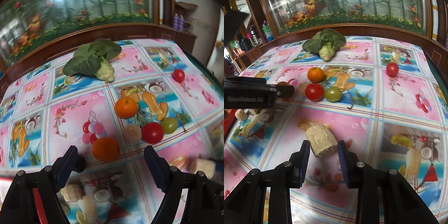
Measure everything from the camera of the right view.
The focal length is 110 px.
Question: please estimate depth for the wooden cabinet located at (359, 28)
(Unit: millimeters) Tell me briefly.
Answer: 813 mm.

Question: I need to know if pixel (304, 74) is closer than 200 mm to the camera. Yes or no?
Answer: No.

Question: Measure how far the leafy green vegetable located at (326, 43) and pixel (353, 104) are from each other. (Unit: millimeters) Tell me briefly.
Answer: Estimated: 206 mm.

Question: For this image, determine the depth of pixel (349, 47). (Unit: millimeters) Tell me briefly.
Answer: Depth: 312 mm.

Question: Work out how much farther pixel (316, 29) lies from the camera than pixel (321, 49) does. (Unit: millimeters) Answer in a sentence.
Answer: Pixel (316, 29) sits 640 mm further back.

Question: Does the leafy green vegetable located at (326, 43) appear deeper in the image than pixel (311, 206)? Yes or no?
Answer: Yes.

